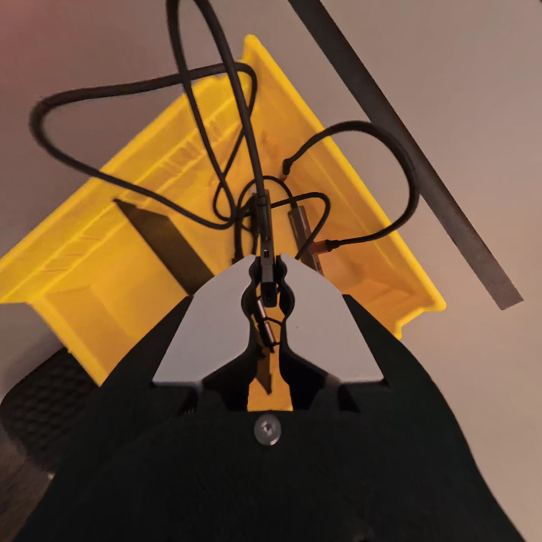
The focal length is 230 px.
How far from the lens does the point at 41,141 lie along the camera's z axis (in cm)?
24.1

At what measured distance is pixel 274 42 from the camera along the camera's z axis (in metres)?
0.231

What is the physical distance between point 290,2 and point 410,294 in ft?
0.991

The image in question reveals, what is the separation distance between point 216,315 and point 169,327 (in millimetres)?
17

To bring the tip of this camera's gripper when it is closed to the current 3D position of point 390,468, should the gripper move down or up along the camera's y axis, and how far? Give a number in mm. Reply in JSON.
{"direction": "down", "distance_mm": 45}

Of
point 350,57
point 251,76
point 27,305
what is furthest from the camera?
point 27,305

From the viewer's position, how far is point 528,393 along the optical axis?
0.836ft

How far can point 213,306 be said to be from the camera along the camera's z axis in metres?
0.090

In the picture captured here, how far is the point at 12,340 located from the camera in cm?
28.5

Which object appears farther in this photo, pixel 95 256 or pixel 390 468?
pixel 95 256

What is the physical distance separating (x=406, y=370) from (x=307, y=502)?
0.044 metres

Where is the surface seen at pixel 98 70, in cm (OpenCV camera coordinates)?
(-18.5, -21.5, 24.3)

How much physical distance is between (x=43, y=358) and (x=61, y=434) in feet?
0.309

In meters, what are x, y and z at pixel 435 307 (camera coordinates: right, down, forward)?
(0.110, 0.024, 0.151)

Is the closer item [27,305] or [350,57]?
[350,57]

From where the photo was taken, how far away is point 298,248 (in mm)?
243

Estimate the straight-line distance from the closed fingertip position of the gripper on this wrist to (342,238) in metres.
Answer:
0.101

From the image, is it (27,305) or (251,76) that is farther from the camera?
(27,305)

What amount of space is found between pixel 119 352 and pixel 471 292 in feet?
1.279

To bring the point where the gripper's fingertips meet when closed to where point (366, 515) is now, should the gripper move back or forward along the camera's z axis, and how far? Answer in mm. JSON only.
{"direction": "back", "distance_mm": 106}

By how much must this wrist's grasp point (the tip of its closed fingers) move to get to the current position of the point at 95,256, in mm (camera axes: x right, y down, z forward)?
(-171, -8, 78)

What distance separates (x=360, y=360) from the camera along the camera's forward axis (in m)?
0.070

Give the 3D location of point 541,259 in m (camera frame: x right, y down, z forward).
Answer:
(0.283, -0.012, 0.238)

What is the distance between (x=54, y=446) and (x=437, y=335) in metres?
0.469

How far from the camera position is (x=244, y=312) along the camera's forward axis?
0.090 m

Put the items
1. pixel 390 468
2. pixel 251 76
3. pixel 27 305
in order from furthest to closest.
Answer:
pixel 27 305
pixel 251 76
pixel 390 468

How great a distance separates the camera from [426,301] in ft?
0.517
